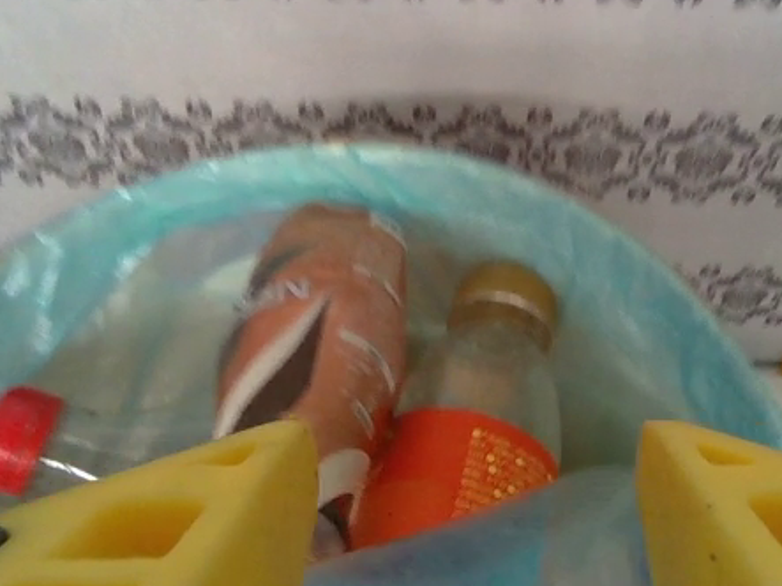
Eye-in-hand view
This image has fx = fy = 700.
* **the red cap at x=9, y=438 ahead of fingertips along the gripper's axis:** 8.2 centimeters
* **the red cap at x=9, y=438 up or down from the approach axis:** down
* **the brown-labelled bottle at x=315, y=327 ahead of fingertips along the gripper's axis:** 9.2 centimeters
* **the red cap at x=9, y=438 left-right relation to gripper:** left
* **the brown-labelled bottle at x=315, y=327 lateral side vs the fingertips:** left
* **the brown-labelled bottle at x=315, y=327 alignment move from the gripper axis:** 4.5 centimeters to the left and 4.7 centimeters down
